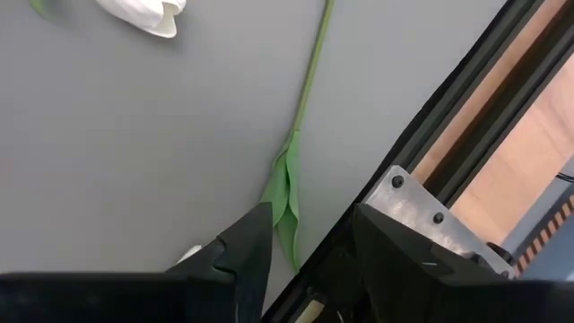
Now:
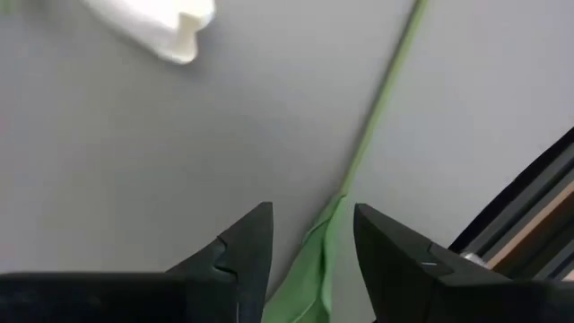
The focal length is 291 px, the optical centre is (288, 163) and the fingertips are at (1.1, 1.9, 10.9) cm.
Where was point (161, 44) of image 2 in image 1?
[151, 26]
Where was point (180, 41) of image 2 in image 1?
[165, 23]
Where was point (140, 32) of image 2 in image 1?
[136, 17]
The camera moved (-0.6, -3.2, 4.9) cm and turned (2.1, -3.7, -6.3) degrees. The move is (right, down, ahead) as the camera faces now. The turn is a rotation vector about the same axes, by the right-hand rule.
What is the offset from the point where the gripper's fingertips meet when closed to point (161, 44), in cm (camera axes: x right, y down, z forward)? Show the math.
In image 1: (151, 26)
Lens distortion: small
With the camera's turn undone = (151, 26) rotated by (-2.1, 3.7, 6.3) degrees = (190, 30)
Shift in x = 190 - 161 = 29 px
Pixels from centre = 190 - 288 = -98 px
Depth = (focal length × move right - pixels from centre × move ahead) / shift = (291 × (-0.6) - (-98) × 4.9) / 29 = (-174.6 - (-480.2)) / 29 = 305.6 / 29 = 10.5 cm
Right of the camera = (x - centre x) × depth / focal length = (161 - 288) × 10.5 / 291 = -4.6 cm
Down from the camera = (y - centre y) × depth / focal length = (44 - 163) × 10.5 / 291 = -4.3 cm
From the fingertips = (right, down, depth) - fingertips = (-4.6, -4.3, 10.5) - (1.1, 1.9, 10.9) = (-5.7, -6.2, -0.4) cm
Between the fingers? no
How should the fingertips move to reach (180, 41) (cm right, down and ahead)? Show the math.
In image 1: (165, 23)
Lens distortion: small
With the camera's turn undone = (165, 23) rotated by (-2.1, 3.7, 6.3) degrees = (203, 28)
Shift in x = 203 - 180 = 23 px
Pixels from centre = 203 - 288 = -85 px
Depth = (focal length × move right - pixels from centre × move ahead) / shift = (291 × (-0.6) - (-85) × 4.9) / 23 = (-174.6 - (-416.5)) / 23 = 241.9 / 23 = 10.5 cm
Right of the camera = (x - centre x) × depth / focal length = (180 - 288) × 10.5 / 291 = -3.9 cm
Down from the camera = (y - centre y) × depth / focal length = (41 - 163) × 10.5 / 291 = -4.4 cm
From the fingertips = (right, down, depth) - fingertips = (-3.9, -4.4, 10.5) - (1.1, 1.9, 10.9) = (-5.0, -6.3, -0.4) cm
Between the fingers? no
